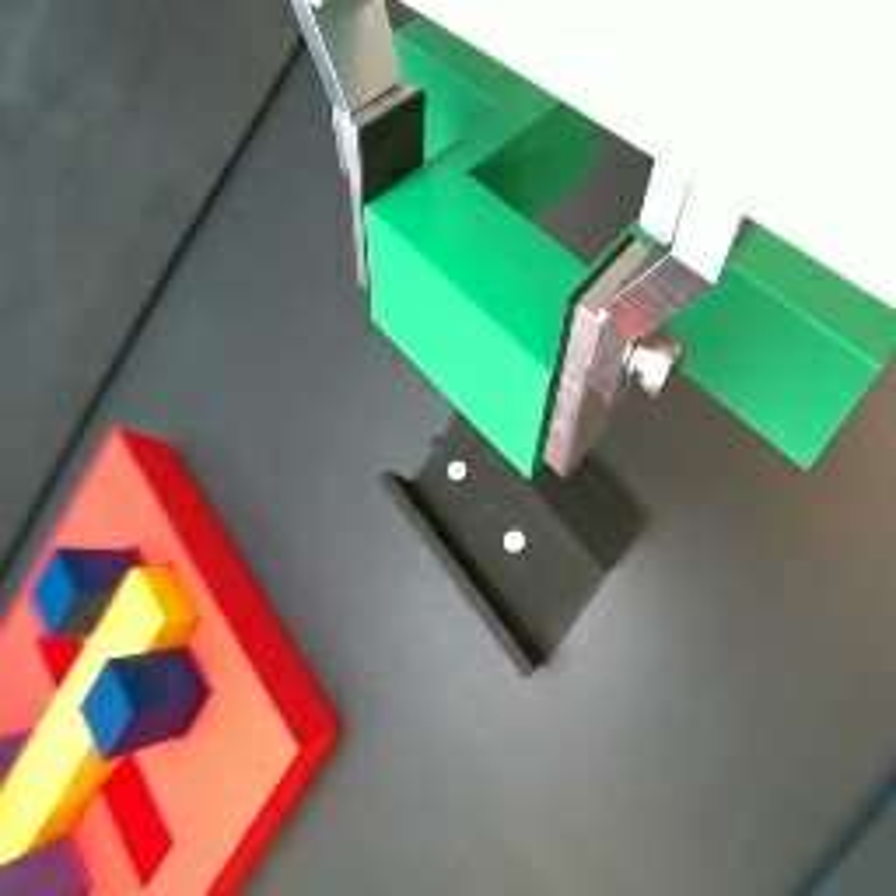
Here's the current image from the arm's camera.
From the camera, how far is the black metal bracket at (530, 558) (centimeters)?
33.5 centimeters
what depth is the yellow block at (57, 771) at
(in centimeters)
34.6 centimeters
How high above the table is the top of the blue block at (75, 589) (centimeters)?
10.9 centimeters
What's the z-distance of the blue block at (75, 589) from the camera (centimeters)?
32.4 centimeters
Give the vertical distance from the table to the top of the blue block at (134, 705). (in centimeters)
10.9 centimeters
